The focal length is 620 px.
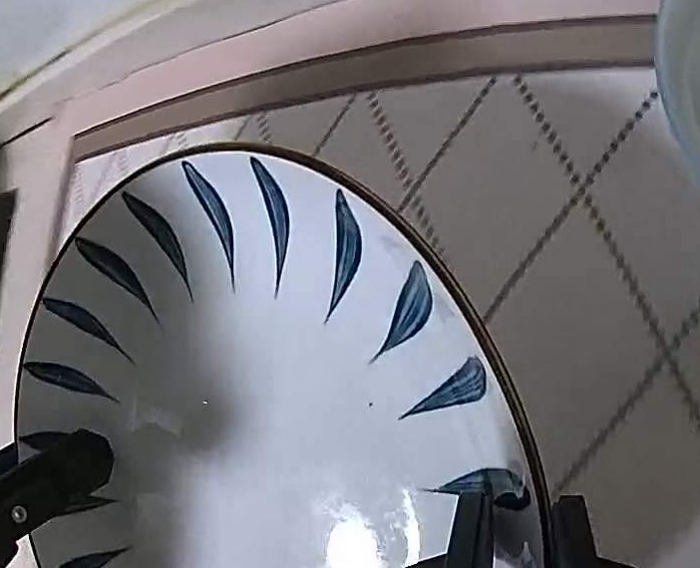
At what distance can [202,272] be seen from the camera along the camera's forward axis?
0.173m

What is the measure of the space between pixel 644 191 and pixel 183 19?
24.4 centimetres

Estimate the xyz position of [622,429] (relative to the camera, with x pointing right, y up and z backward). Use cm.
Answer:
(8.4, -4.5, -17.5)

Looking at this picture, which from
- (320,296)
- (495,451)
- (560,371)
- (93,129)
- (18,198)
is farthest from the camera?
(18,198)

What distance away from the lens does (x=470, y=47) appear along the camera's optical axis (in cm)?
23.4

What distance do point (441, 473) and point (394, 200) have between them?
5.28 inches

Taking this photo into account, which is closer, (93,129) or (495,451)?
(495,451)

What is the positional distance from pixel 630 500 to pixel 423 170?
0.470 feet

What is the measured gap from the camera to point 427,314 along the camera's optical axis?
13.2 cm

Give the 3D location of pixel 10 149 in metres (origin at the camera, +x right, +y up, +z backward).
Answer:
(-0.348, 0.139, -0.545)

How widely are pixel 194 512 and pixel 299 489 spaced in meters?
0.044

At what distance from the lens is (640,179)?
0.186 metres

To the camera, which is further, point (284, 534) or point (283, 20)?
point (283, 20)

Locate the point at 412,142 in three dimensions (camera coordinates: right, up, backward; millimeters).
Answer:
(23, 57, -244)

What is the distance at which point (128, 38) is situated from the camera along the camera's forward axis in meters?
0.324

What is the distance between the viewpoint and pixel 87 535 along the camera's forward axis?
0.639 ft

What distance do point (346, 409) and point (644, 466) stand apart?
0.317 ft

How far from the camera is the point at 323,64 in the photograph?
28.4 cm

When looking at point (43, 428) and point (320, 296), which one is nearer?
point (320, 296)

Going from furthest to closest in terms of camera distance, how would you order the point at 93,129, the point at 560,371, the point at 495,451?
the point at 93,129 > the point at 560,371 > the point at 495,451

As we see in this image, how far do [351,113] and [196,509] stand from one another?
0.173 metres

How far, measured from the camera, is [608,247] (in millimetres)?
188

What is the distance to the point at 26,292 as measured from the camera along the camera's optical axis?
454mm
